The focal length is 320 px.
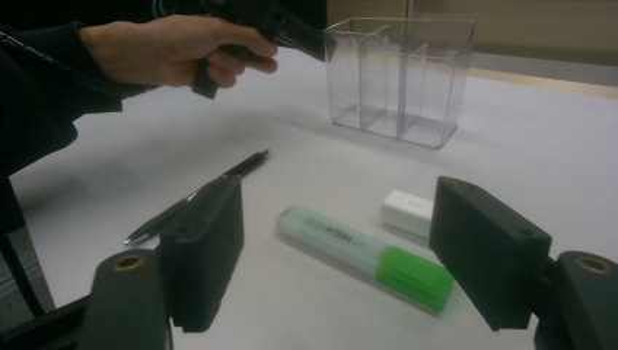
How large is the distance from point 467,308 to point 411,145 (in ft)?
0.575

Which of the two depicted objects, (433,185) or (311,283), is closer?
(311,283)

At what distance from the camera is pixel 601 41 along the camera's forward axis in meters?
1.293

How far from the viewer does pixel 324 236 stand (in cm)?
20.9

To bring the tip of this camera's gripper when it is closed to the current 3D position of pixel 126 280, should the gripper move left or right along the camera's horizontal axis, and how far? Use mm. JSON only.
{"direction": "left", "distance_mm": 43}

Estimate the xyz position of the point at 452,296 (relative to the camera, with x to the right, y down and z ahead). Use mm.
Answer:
(83, 69, 180)

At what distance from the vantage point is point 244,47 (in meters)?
0.313

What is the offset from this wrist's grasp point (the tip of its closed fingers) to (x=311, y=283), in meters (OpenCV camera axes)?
(-0.007, 0.059, 0.085)

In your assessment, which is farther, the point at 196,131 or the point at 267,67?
the point at 196,131

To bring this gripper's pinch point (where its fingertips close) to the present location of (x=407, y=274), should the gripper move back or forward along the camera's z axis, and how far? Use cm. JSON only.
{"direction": "forward", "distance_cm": 6.6}

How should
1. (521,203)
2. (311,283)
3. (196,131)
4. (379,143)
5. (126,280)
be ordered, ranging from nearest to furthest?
(126,280)
(311,283)
(521,203)
(379,143)
(196,131)

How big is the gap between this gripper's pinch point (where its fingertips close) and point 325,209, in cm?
14.0

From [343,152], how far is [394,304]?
0.167 m

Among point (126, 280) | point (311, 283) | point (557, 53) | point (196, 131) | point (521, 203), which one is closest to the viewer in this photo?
point (126, 280)

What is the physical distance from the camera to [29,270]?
109.3 centimetres

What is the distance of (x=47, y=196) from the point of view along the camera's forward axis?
11.98 inches

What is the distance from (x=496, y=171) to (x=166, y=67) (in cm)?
31.4

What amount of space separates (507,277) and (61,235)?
31.2cm

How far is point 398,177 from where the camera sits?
27.4 centimetres

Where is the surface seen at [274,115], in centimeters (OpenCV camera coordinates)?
(-4.2, -7.6, 40.0)

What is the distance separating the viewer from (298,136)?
1.149 feet

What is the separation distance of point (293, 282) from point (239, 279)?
3.6cm

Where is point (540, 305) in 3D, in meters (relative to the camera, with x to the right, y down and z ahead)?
(0.048, 0.027, 0.065)

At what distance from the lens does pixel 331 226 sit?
8.42 inches

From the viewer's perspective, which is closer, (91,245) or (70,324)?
(70,324)

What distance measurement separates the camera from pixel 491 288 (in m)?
0.073

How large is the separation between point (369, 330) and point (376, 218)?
87 millimetres
